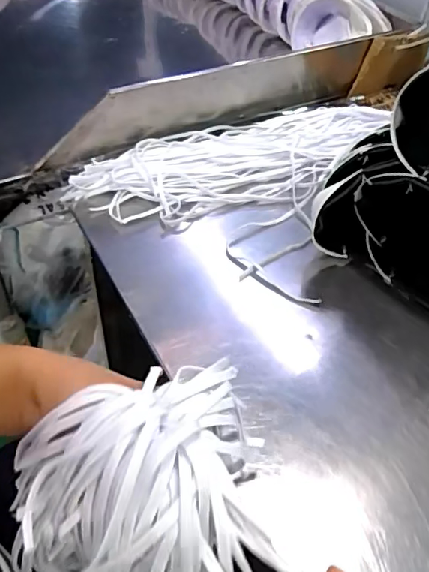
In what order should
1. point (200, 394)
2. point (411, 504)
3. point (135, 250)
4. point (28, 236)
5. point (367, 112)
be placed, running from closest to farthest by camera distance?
1. point (200, 394)
2. point (411, 504)
3. point (135, 250)
4. point (367, 112)
5. point (28, 236)

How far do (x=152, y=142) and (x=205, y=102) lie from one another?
0.105 metres

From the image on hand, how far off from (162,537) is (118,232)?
15.33 inches

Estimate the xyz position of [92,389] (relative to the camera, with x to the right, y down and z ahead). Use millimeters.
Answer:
(-68, 55, 302)

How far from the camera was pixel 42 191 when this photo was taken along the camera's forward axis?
2.159 ft

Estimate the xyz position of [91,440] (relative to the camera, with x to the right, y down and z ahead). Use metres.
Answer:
(-0.063, 0.077, 0.282)

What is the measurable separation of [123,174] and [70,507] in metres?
0.420

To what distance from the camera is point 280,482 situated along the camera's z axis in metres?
0.415

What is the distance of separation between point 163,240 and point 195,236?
0.038m

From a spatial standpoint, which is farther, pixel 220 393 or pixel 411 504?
pixel 411 504

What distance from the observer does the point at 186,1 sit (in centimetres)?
123.7

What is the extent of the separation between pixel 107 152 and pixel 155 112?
85mm

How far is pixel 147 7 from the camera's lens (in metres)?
1.412

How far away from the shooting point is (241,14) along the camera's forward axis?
1.095m

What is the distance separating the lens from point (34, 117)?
2.432 feet

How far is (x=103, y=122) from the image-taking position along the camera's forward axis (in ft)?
2.050

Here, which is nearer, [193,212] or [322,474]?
[322,474]

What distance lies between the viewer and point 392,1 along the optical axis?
0.963 meters

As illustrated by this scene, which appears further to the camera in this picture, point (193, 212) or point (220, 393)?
point (193, 212)

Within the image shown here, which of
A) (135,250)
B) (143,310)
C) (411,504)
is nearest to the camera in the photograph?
(411,504)

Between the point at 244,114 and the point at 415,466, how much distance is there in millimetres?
533

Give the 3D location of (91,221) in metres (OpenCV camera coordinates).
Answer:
(-0.145, -0.083, 0.607)

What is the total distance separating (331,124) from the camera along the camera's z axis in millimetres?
729
